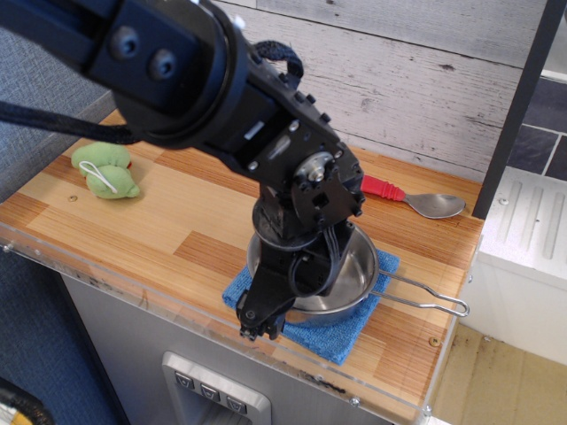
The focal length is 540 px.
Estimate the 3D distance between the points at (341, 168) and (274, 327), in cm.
12.9
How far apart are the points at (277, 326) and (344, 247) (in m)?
0.07
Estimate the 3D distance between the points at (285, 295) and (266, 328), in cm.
2.9
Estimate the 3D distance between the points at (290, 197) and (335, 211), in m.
0.02
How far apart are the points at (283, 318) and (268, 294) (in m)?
0.03
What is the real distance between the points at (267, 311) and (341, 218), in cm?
7.5
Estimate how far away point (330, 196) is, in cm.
24.8
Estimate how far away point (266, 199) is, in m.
0.28
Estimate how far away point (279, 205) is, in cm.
26.1
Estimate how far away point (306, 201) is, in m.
0.24
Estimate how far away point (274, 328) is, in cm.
32.5
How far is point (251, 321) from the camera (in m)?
0.31
